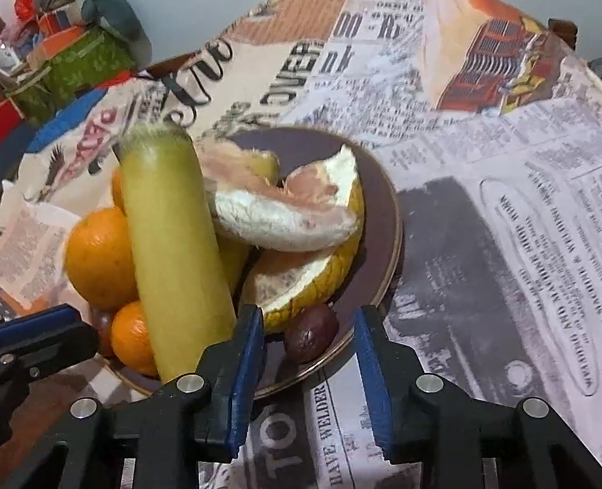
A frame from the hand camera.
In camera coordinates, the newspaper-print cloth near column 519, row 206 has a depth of 6.7 inches.
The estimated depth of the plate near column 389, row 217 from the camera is 6.8 inches.
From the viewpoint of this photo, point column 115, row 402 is 6.4 inches away.
